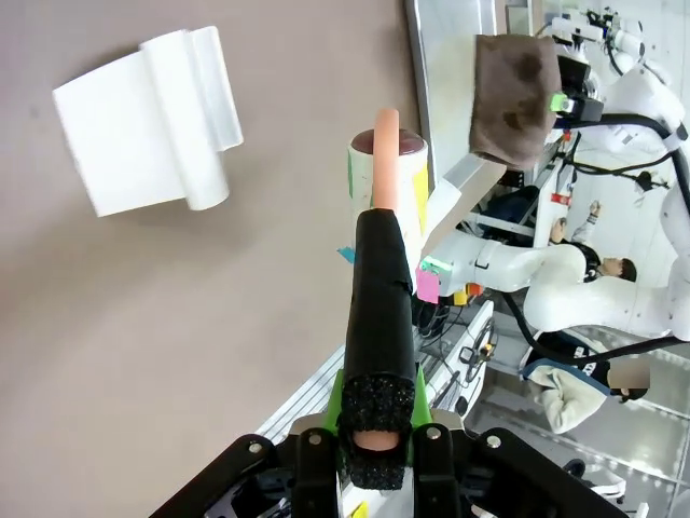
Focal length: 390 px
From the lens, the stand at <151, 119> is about 20.6 cm away.
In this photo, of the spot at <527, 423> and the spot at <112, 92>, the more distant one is the spot at <527, 423>.
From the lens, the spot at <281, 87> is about 34.8 cm away.
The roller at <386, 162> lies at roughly 16.9 cm from the camera.
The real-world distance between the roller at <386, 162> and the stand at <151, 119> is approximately 14.8 cm.
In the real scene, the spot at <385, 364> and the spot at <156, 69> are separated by 19.0 cm, point to point.
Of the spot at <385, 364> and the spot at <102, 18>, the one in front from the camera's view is the spot at <385, 364>.
